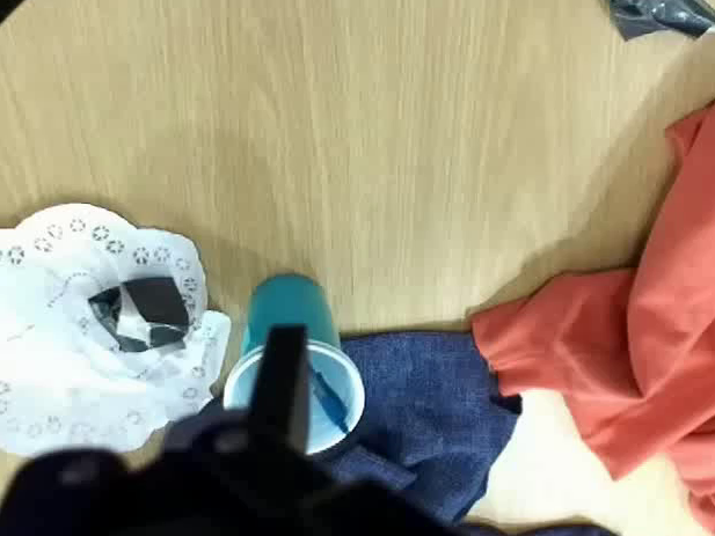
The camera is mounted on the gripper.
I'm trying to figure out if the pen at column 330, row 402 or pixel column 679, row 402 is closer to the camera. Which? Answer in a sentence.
It looks like the pen at column 330, row 402 is nearer.
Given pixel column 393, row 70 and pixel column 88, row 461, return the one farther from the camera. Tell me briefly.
Pixel column 393, row 70, by depth.
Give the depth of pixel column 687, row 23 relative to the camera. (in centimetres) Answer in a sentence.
Its depth is about 57.5 centimeters.
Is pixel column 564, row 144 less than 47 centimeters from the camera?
No.
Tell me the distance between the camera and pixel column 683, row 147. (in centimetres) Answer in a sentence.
I'd estimate 65.5 centimeters.
